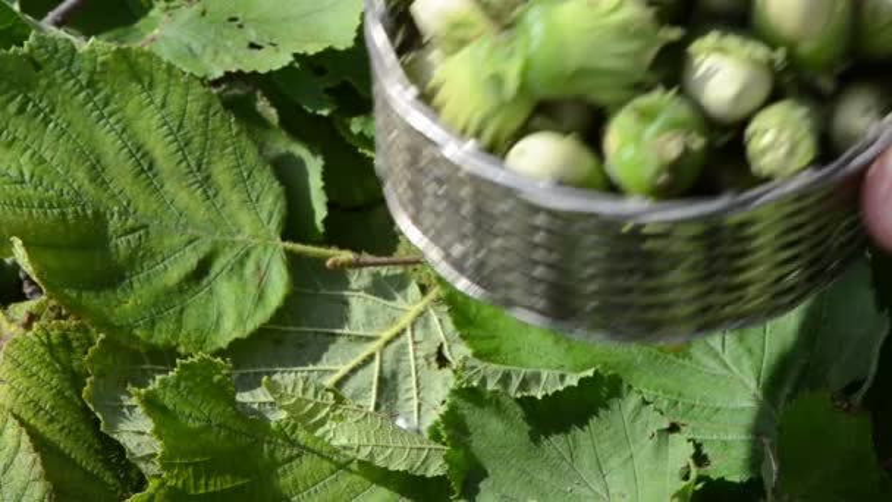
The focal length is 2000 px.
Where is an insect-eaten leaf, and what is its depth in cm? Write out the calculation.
Position in the image: (310, 355)
Edges: (84, 394), (465, 350)
Size in the image = √((465 - 84)² + (394 - 350)²) = 384 px
Physical size ≈ 9.7 cm
Distance from the camera = focal length × physical size / size in the image = 2000 × 9.7 / 384 = 50.5 cm
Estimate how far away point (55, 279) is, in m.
0.489
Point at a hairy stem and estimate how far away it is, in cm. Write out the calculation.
Position in the image: (348, 257)
Edges: (282, 247), (421, 263)
Size in the image = √((421 - 282)² + (263 - 247)²) = 140 px
Physical size ≈ 3.6 cm
Distance from the camera = focal length × physical size / size in the image = 2000 × 3.6 / 140 = 51.4 cm
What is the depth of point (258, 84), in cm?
53.5
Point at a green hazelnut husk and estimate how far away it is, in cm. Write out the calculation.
Position in the image: (483, 91)
Edges: (473, 41), (495, 151)
Size in the image = √((495 - 473)² + (151 - 41)²) = 112 px
Physical size ≈ 2.1 cm
Distance from the camera = focal length × physical size / size in the image = 2000 × 2.1 / 112 = 37.5 cm
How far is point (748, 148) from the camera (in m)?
0.370
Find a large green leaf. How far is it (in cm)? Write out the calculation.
Position in the image: (713, 366)
Edges: (471, 348), (872, 366)
Size in the image = √((872 - 471)² + (366 - 348)²) = 401 px
Physical size ≈ 9.5 cm
Distance from the camera = focal length × physical size / size in the image = 2000 × 9.5 / 401 = 47.4 cm
